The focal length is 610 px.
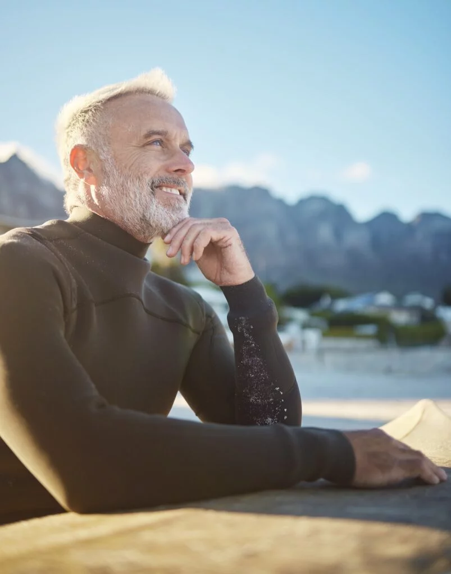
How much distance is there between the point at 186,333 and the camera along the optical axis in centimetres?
233

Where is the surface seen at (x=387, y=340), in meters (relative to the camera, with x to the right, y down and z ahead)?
(7.79, 2.58, 29.31)

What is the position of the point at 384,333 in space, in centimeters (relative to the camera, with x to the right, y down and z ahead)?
(773, 228, 2958)

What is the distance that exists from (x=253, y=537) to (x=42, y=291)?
0.88m

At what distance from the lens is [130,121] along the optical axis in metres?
2.39

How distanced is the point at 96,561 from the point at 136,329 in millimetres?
984

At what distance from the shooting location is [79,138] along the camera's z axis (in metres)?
2.43

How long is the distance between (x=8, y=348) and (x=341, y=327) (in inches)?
1457

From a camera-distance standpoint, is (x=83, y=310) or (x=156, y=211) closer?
(x=83, y=310)

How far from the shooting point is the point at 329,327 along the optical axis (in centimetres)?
3888

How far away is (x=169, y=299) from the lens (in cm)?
241

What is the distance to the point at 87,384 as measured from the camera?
153cm

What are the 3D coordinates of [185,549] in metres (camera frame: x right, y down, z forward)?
(-0.08, 0.53, 1.23)

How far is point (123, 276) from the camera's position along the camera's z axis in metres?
2.14

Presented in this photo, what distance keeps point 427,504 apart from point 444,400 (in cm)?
1044

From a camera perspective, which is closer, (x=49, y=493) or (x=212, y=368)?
(x=49, y=493)

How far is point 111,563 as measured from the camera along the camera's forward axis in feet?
3.82

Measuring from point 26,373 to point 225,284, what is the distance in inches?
39.4

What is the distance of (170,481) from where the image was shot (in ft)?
4.79

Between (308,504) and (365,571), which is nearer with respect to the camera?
(365,571)

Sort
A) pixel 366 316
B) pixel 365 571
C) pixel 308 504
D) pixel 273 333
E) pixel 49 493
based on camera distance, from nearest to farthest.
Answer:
pixel 365 571
pixel 308 504
pixel 49 493
pixel 273 333
pixel 366 316

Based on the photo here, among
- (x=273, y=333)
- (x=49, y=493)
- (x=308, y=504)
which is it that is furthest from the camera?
(x=273, y=333)

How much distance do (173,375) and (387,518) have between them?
1.04m
